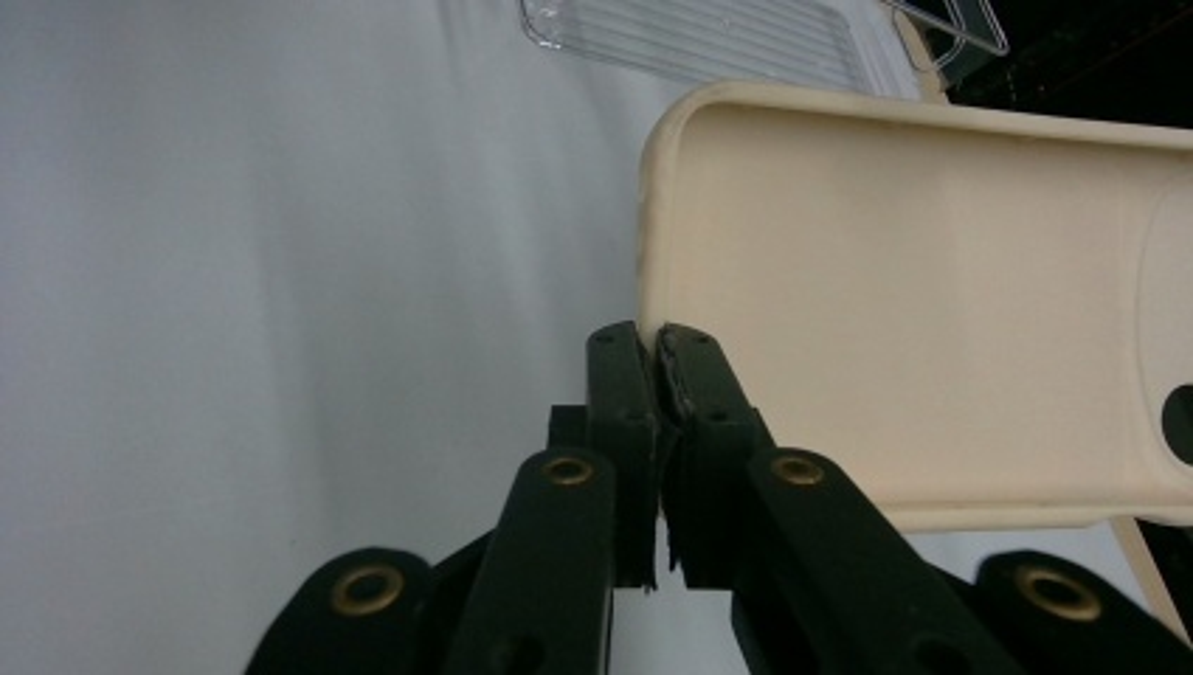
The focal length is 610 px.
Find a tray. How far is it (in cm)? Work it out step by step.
Pixel: (927, 257)
Endpoints: (915, 105), (915, 530)
Size in the image = 530 − 105 = 425 px
True size ≈ 6.9 cm
Distance = focal length × true size ÷ size in the image = 610 × 6.9 ÷ 425 = 9.9 cm
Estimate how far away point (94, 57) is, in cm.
16.4
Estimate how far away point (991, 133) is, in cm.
10.2
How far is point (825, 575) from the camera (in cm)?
5.3
